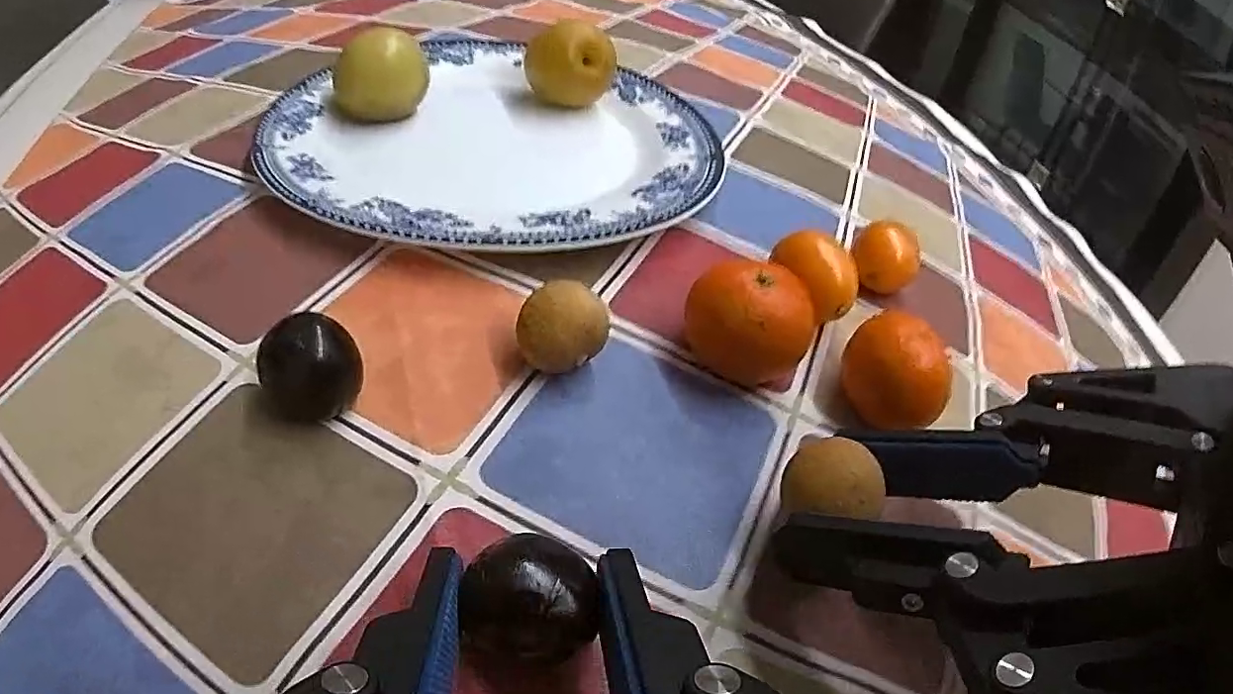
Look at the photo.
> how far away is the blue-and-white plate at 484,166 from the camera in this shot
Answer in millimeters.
around 245 mm
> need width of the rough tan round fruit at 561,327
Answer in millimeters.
around 27 mm
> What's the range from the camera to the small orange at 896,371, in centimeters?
around 16.0 cm
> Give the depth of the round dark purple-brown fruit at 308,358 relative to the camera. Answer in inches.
around 5.8 in
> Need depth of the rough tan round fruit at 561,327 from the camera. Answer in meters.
around 0.165 m
